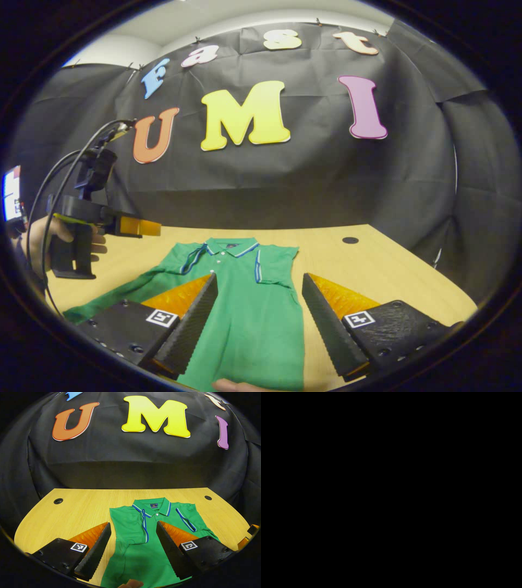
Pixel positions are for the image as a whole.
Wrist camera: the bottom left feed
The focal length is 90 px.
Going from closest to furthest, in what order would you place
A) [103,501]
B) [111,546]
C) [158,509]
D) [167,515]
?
1. [111,546]
2. [167,515]
3. [158,509]
4. [103,501]

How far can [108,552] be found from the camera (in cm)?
17.0

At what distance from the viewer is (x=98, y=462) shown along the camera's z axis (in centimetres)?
36.4

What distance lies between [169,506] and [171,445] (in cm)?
31.9

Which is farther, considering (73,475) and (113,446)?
(73,475)

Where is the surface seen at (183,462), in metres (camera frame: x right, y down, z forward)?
(0.265, -0.160, 0.364)

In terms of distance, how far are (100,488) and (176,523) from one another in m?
0.39

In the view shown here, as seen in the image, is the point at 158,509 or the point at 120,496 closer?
the point at 158,509

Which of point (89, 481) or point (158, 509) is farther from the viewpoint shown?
point (89, 481)

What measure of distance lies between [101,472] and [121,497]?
16.8cm

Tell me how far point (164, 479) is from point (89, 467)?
0.38 meters

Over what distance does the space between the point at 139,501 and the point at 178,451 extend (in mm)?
330

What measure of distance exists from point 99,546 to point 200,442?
579 millimetres

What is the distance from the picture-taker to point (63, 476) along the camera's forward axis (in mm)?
383

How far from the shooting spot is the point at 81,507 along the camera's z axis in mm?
342

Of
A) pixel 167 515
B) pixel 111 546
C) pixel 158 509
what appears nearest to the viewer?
pixel 111 546

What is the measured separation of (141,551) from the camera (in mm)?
171

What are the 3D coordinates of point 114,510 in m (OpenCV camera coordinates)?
(-0.062, 0.092, 0.329)

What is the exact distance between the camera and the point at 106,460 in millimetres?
362

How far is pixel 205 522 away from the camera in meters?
0.23

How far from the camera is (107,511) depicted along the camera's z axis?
0.33m

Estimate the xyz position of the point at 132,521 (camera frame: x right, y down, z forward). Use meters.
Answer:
(0.005, 0.121, 0.280)

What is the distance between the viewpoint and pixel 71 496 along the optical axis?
0.42 m
